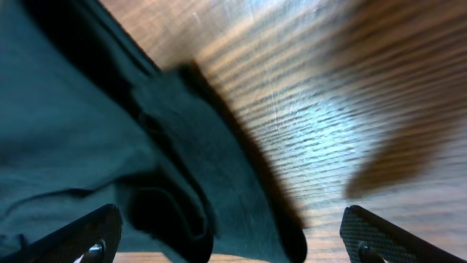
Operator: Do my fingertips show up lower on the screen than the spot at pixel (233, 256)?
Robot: no
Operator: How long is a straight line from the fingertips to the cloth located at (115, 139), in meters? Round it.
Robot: roughly 0.07m
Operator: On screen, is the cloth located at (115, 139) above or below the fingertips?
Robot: above
